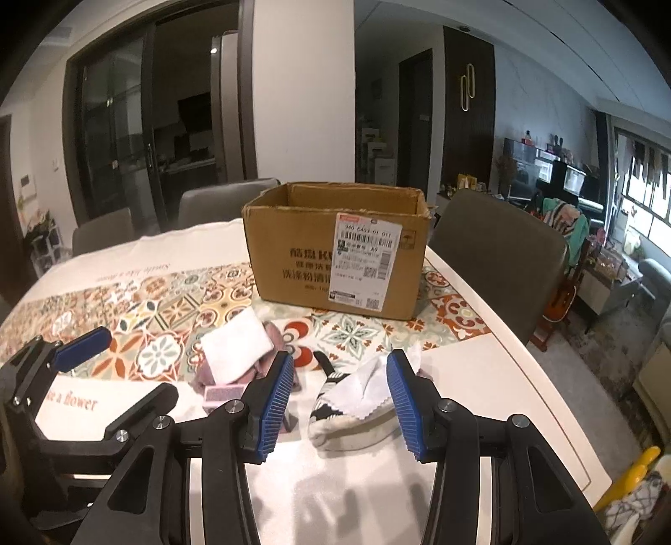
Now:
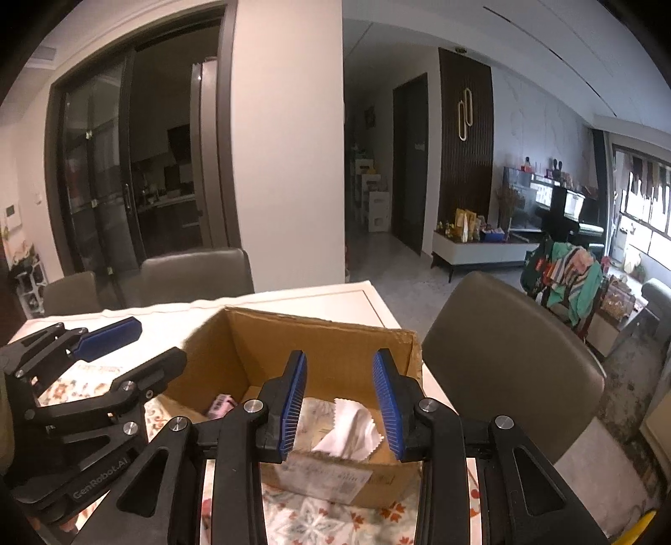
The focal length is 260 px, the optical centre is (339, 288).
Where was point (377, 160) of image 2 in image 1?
[383, 129]
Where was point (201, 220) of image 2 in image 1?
[220, 176]
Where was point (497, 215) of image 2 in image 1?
[497, 183]
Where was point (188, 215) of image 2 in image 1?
[199, 180]
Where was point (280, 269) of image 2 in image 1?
hidden
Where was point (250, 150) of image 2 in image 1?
[270, 112]
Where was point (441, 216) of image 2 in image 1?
[443, 180]
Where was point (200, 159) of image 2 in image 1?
[220, 121]
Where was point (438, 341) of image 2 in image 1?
[437, 243]
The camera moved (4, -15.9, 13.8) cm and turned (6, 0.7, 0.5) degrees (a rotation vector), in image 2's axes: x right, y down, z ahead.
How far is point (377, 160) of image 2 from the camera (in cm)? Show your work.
In image 1: (383, 129)
Lens distortion: too large to triangulate
Depth by eye ≈ 349.2 cm
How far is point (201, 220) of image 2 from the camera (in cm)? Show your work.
In image 1: (220, 176)
Lens distortion: too large to triangulate
Depth by eye ≈ 147.4 cm
